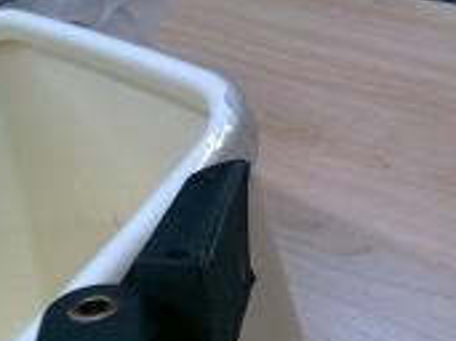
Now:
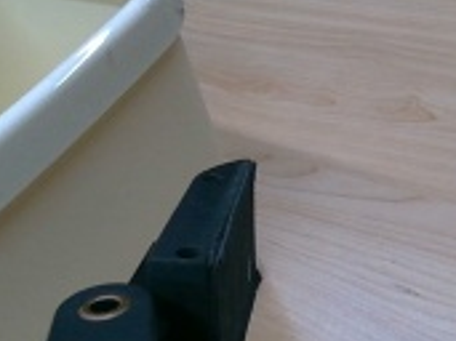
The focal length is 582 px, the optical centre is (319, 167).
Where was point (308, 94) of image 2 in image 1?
[360, 152]
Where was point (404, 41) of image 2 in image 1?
out of view
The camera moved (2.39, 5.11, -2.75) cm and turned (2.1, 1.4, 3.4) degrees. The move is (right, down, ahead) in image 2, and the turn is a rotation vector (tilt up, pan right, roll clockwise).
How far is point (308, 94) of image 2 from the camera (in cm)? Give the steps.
Match in image 1: (360, 152)
Lens distortion: small
With the camera's turn undone = (360, 152) rotated by (-2.1, -1.4, -3.4) degrees = (345, 171)
Parallax in y = 171 - 94 = 77 px
Pixels from centre = 171 - 167 = 4 px
Depth = (focal length × move down - pixels from centre × move ahead) / parallax = (582 × 5.11 - 4 × (-2.75)) / 77 = (2974.02 - (-11)) / 77 = 2985.02 / 77 = 38.8 cm
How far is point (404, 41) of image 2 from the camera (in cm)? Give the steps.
Match in image 1: out of view, so can't triangulate
Estimated depth ≈ 41.1 cm
